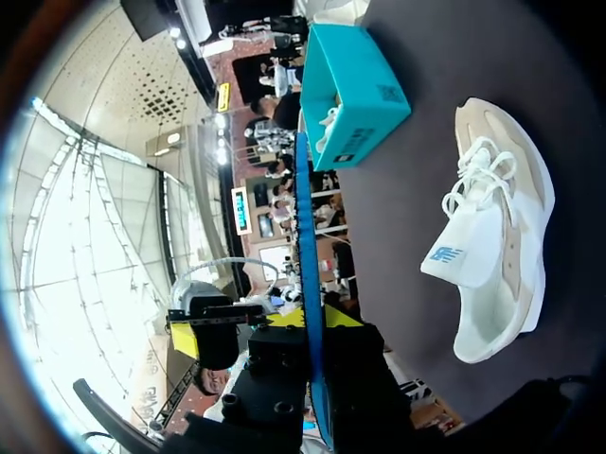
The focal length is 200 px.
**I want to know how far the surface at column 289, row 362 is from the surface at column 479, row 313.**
Best guess: 21.8 centimetres.

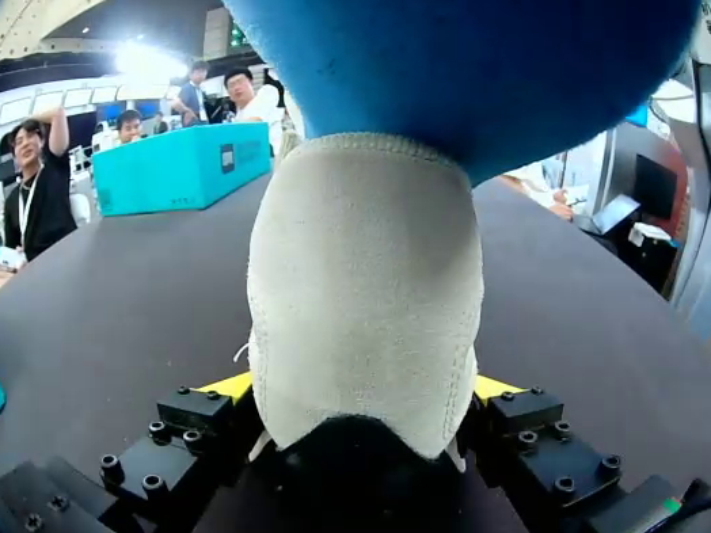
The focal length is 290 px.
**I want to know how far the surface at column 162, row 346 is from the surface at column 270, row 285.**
Best guess: 15.7 centimetres.

